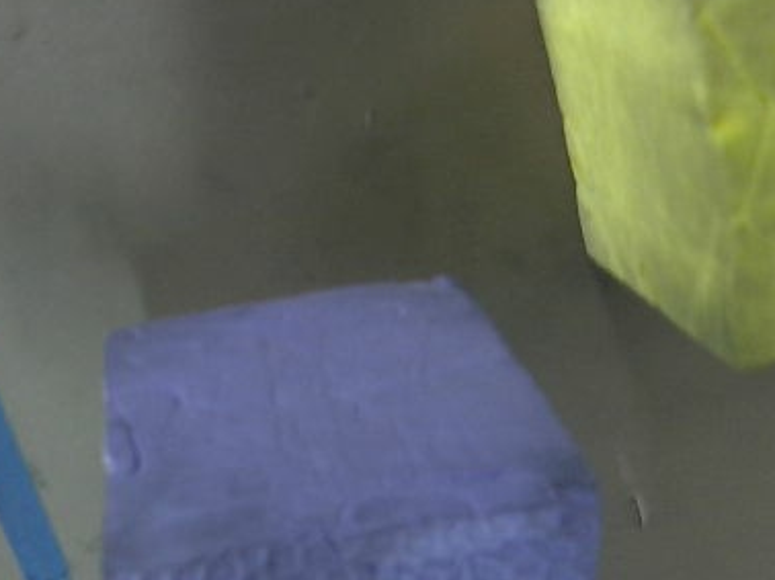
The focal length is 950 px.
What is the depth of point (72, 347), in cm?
19.2
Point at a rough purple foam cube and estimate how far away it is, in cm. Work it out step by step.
Pixel: (351, 537)
Edge pixels: (103, 561), (595, 561)
Span in pixels = 595 − 103 = 492 px
True span ≈ 6.0 cm
Depth = focal length × true span ÷ span in pixels = 950 × 6.0 ÷ 492 = 11.6 cm
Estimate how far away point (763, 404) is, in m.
0.219
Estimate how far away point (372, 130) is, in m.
0.179
